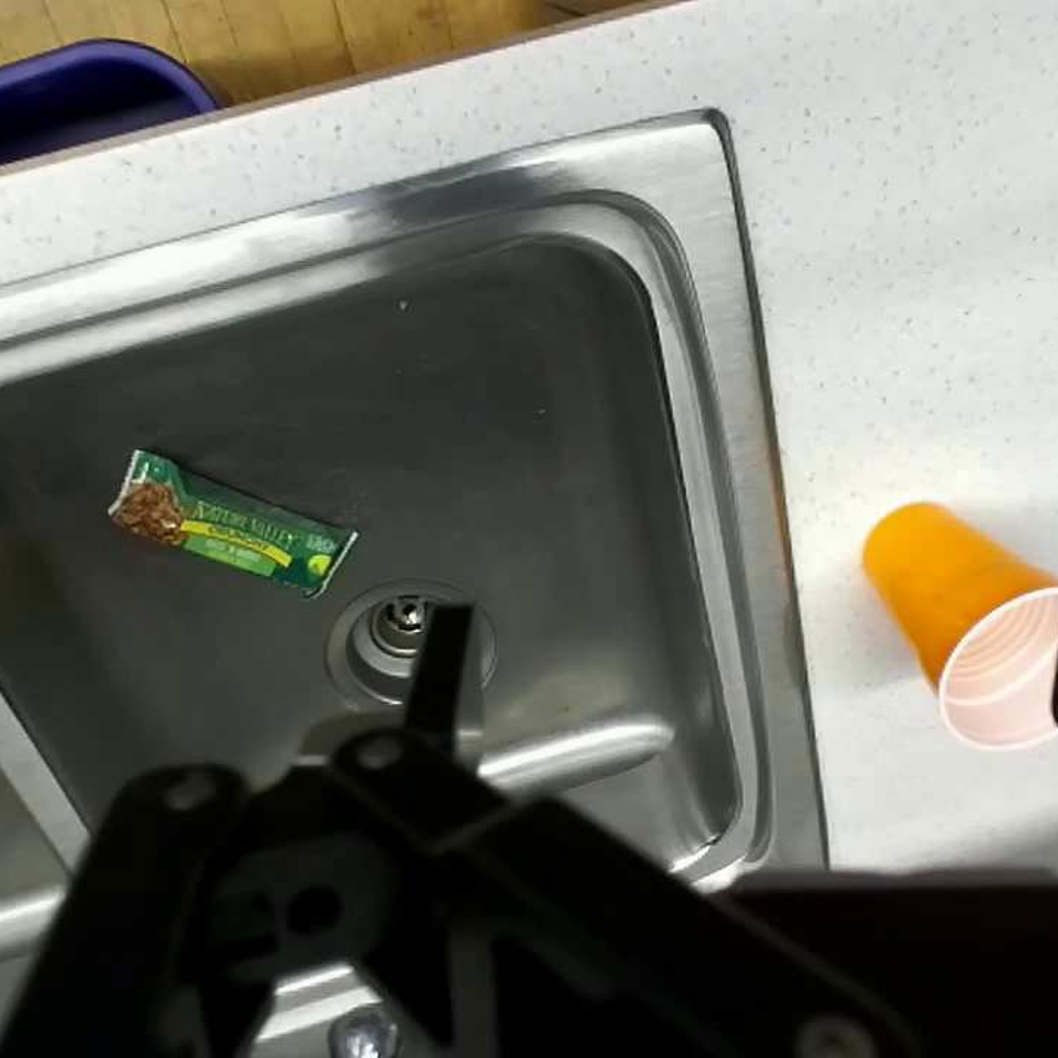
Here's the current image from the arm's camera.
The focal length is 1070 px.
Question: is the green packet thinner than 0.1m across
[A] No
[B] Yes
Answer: B

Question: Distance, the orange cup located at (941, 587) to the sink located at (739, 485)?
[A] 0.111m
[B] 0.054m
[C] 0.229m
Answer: A

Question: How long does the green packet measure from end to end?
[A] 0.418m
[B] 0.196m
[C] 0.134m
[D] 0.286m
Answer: C

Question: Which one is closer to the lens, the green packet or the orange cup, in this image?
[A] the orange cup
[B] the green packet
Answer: A

